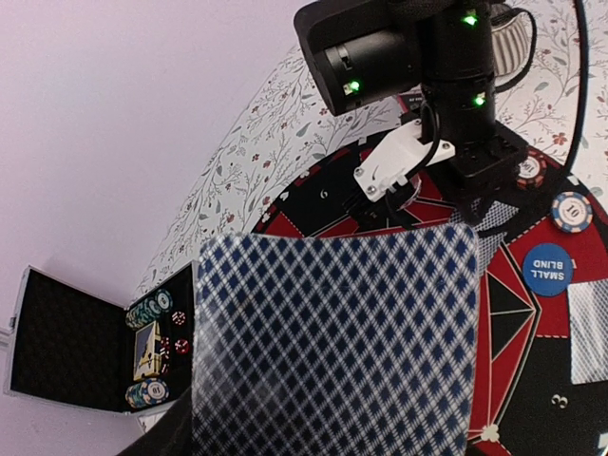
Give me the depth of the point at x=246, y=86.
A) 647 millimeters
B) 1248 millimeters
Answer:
A) 647 millimeters
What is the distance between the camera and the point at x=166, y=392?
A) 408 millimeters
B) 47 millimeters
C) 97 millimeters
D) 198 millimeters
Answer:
A) 408 millimeters
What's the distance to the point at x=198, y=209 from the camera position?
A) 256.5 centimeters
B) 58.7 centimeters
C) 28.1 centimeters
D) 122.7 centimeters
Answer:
B) 58.7 centimeters
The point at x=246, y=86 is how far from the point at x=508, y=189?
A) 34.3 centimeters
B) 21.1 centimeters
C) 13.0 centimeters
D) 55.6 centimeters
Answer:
D) 55.6 centimeters
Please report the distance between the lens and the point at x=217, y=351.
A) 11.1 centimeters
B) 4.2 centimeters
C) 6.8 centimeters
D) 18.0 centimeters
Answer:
C) 6.8 centimeters
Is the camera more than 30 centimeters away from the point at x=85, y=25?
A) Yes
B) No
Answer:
A) Yes
